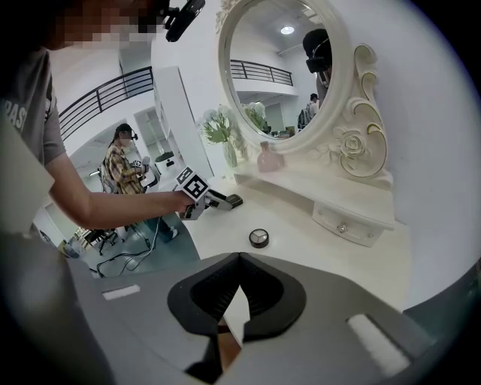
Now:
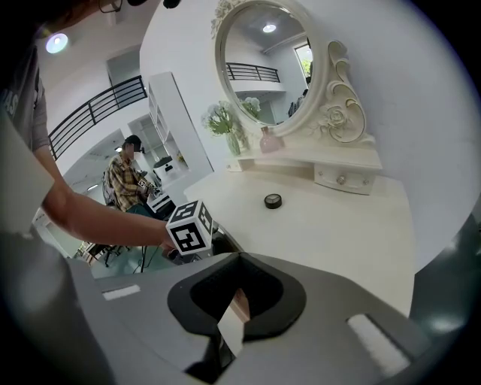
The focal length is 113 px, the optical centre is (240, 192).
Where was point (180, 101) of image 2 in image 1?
[184, 98]
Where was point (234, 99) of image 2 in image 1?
[236, 104]
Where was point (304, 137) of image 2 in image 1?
[309, 160]
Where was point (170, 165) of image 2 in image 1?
[172, 160]
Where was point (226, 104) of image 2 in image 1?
[225, 109]
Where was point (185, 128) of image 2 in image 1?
[187, 126]
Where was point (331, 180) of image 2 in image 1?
[331, 223]
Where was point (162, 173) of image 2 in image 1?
[163, 168]
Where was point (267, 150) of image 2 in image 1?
[265, 169]
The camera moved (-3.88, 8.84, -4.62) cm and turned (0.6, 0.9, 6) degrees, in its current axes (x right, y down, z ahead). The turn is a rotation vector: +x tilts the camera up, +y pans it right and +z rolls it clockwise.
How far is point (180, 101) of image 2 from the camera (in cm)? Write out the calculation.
Match in image 1: (184, 98)
Lens distortion: too large to triangulate
Depth ≈ 92.8 cm
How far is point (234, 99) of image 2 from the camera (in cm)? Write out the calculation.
Match in image 1: (236, 104)
Lens distortion: too large to triangulate
Depth ≈ 50.9 cm
